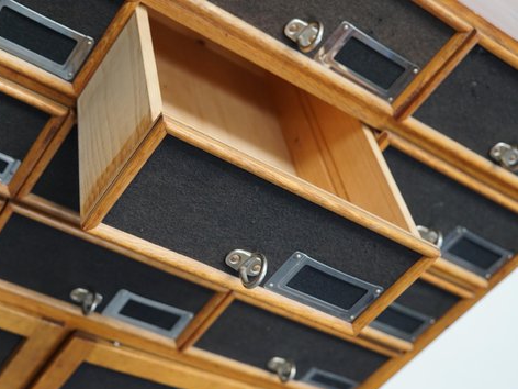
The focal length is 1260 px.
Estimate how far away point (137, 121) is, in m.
0.999
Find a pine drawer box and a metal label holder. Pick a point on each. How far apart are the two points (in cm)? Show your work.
Pine drawer box: at (243, 176), depth: about 103.0 cm
Metal label holder: at (314, 301), depth: about 110.7 cm
Gap across the image: about 12.6 cm
Depth gap = 110.7 - 103.0 = 7.7 cm
Total distance = sqrt(gap across the image^2 + depth gap^2) = sqrt(12.6^2 + 7.7^2) = 14.8 cm
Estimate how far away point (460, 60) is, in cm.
119.0
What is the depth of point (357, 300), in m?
1.115
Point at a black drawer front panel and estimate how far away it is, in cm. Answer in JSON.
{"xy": [245, 218], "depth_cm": 105.1}
